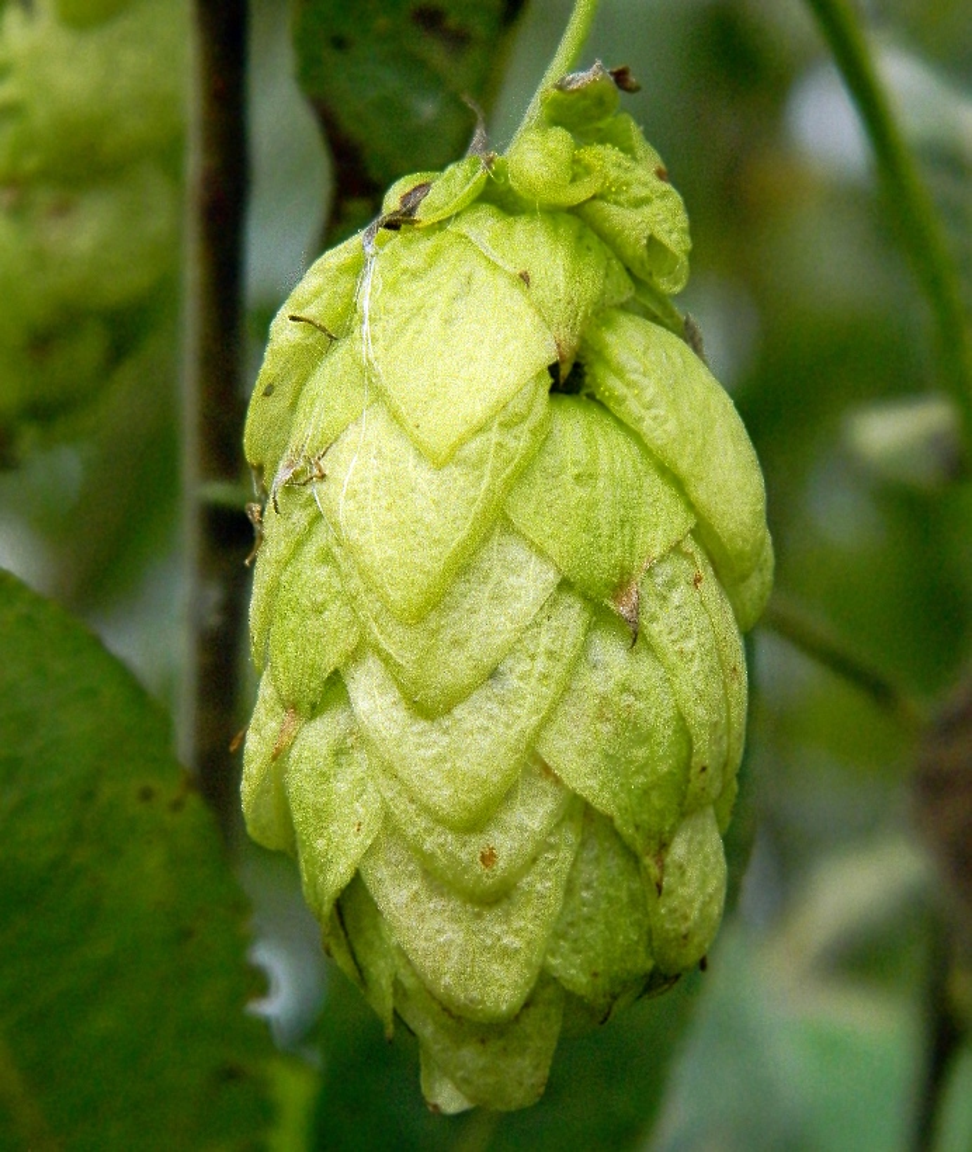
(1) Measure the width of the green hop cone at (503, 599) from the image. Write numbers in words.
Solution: two centimetres
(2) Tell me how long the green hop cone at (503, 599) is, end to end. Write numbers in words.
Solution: four centimetres
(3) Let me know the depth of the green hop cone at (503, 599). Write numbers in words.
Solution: eleven centimetres
